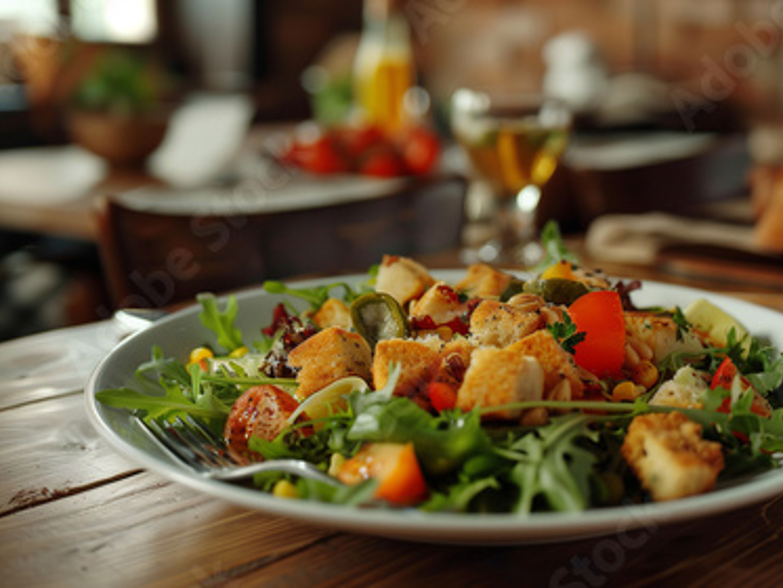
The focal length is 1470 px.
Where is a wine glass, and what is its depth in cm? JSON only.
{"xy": [506, 169], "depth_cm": 93.0}
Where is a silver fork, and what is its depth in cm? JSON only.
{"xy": [217, 454], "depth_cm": 56.9}
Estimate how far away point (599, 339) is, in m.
0.603
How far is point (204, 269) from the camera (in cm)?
85.3
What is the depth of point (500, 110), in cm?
91.7
